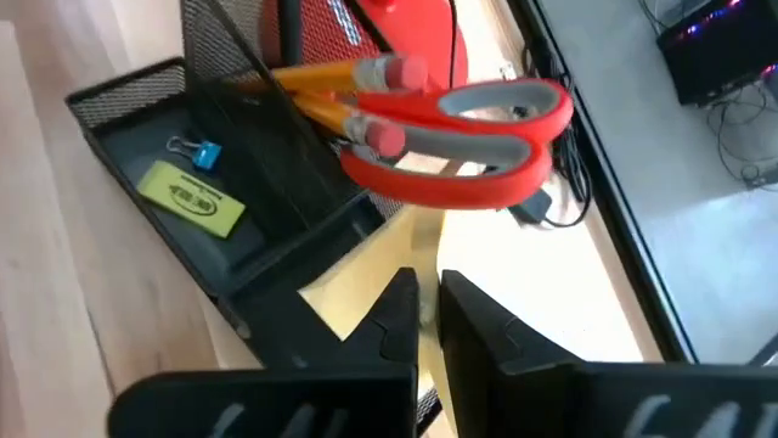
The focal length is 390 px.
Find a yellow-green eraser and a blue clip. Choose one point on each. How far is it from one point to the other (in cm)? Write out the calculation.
Yellow-green eraser: pixel (168, 186), depth ≈ 19.6 cm
Blue clip: pixel (201, 152), depth ≈ 20.7 cm
Offset across the image ≈ 2.2 cm
Depth offset = 20.7 - 19.6 = 1.1 cm
Total distance = √(offset across the image² + depth offset²) = √(2.2² + 1.1²) = 2.5 cm
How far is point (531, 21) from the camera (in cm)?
35.7
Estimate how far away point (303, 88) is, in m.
0.15
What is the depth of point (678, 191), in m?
2.11
